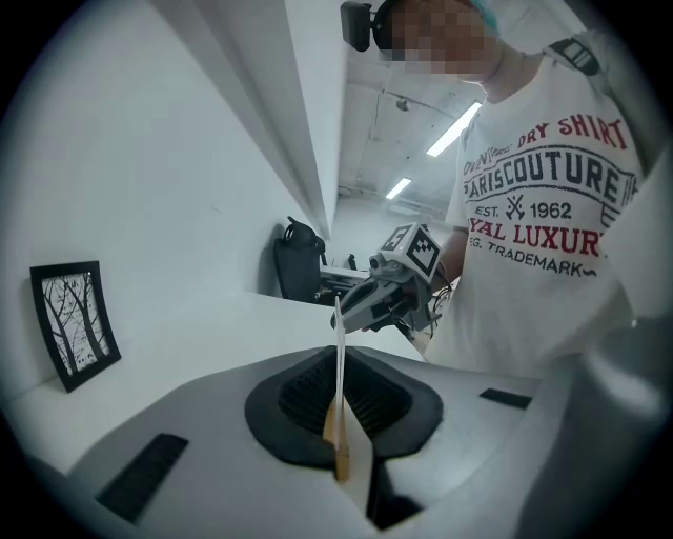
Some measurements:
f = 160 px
Between the surface at [346, 172] and the surface at [229, 287], which is nearer the lens? Answer in a sentence. The surface at [229, 287] is in front.
The surface at [262, 339] and the surface at [419, 175]: which of them is farther from the lens? Answer in a sentence. The surface at [419, 175] is deeper.
The surface at [219, 193] — depth? Answer in m. Roughly is fine. Tell me briefly. 0.4 metres or so.
What's the depth of the surface at [340, 242] in this frame? Answer in m. Roughly is fine. Answer in a sentence. It's roughly 5.2 metres from the lens.
